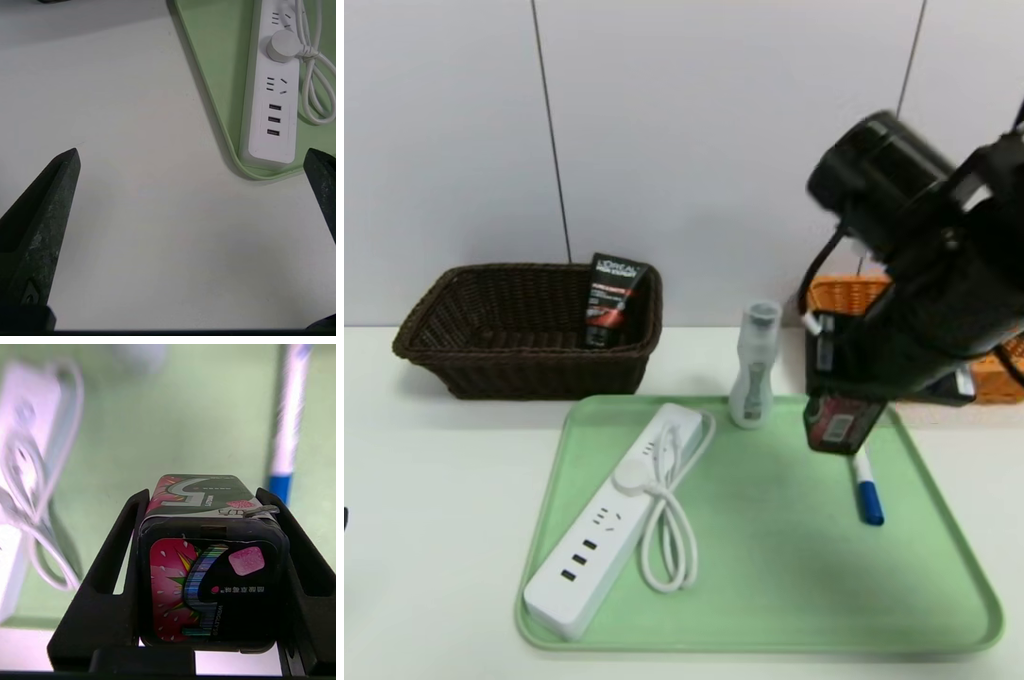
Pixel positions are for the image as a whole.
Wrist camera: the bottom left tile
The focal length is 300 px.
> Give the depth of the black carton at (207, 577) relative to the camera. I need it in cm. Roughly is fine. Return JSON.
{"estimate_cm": 10}
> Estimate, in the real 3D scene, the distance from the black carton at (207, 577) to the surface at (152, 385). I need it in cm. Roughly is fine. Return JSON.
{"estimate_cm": 21}
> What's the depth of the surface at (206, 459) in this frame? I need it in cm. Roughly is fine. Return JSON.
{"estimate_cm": 26}
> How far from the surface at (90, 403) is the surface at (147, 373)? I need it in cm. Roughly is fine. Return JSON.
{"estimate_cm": 6}
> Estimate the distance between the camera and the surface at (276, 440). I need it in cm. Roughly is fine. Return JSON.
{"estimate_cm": 24}
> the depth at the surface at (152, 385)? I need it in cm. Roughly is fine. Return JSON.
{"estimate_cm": 26}
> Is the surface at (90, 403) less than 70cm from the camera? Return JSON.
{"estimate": true}
